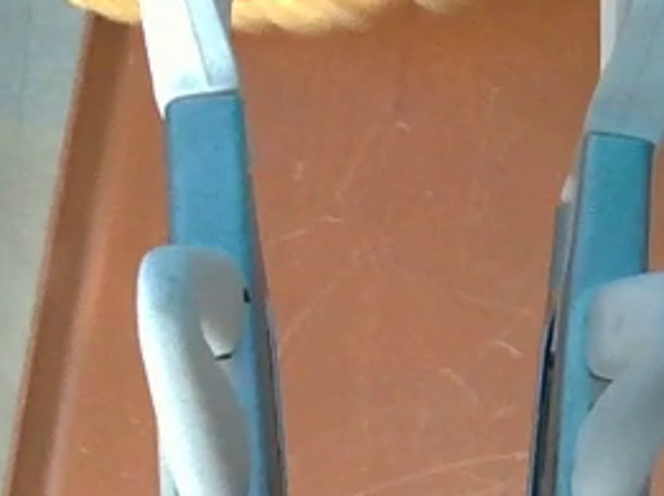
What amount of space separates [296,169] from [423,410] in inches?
2.50

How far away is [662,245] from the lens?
15.7cm

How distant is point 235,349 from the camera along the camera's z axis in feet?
0.28

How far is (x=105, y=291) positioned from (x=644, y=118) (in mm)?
205

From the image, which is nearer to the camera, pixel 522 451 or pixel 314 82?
pixel 522 451

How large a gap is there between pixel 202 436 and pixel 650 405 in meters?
0.04

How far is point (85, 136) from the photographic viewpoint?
0.903ft

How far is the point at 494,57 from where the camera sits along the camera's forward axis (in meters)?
0.18

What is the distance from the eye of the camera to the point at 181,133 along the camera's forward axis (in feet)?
0.30

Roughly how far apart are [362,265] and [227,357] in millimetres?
121

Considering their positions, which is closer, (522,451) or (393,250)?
(522,451)

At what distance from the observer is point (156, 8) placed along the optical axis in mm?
96

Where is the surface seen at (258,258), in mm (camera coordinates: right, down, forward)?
(-6, 1, 89)

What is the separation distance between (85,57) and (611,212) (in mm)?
212

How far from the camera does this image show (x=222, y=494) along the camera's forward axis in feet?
0.26

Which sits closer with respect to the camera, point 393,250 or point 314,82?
point 393,250

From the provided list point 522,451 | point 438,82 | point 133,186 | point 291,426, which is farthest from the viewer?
point 133,186

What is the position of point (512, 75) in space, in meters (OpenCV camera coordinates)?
(0.033, -0.031, 0.182)

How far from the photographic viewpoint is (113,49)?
274 millimetres

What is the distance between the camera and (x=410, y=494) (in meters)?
0.19

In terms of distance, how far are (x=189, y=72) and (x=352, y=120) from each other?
119 millimetres

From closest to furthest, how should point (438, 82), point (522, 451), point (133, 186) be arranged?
point (522, 451) → point (438, 82) → point (133, 186)

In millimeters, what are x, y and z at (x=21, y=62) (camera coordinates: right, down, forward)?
(-98, -58, 327)
